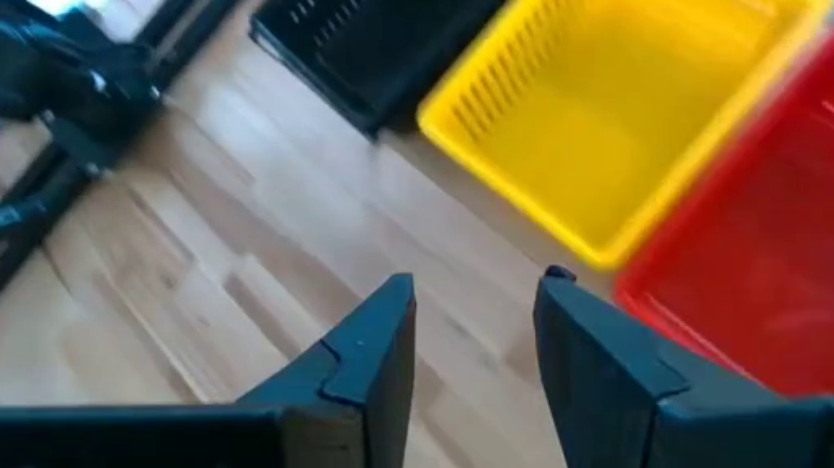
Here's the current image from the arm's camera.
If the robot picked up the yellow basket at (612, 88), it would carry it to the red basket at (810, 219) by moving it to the right in the frame.
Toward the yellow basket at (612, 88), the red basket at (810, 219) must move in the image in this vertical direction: up.
